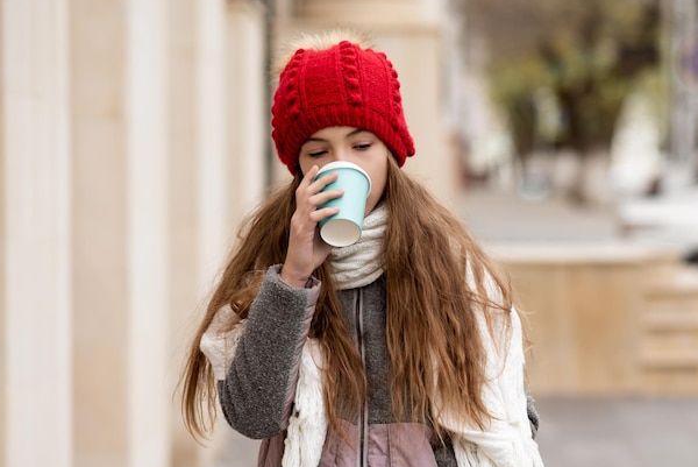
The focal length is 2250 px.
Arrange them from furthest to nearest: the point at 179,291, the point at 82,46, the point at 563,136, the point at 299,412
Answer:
the point at 563,136, the point at 179,291, the point at 82,46, the point at 299,412

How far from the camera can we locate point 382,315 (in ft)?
14.7

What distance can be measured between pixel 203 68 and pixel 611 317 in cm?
570

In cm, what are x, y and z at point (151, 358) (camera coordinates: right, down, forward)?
(-89, 56, 1010)

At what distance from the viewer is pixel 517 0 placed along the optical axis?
53140 millimetres

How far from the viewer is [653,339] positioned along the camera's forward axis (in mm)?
17871

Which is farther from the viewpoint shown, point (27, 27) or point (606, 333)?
point (606, 333)

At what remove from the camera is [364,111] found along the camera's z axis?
4.34 m

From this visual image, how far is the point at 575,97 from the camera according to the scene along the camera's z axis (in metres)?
60.5

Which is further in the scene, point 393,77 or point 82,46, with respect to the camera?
point 82,46

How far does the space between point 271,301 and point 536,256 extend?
14.0 m

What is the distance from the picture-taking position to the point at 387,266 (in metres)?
4.41

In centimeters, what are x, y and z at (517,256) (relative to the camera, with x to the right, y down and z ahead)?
(135, 19, 1809)

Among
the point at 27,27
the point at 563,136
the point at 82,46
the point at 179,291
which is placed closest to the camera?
the point at 27,27

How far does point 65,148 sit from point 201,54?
18.3 ft

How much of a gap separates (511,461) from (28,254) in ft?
8.58

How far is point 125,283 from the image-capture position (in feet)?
29.8

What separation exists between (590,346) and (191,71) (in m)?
5.90

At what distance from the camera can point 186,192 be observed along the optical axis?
42.3 feet

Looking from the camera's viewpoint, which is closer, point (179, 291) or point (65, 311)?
point (65, 311)

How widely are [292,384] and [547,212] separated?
48516 mm

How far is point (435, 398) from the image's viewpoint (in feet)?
14.4

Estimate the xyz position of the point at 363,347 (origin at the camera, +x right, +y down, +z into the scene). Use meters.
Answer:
(0.03, 0.23, 4.45)
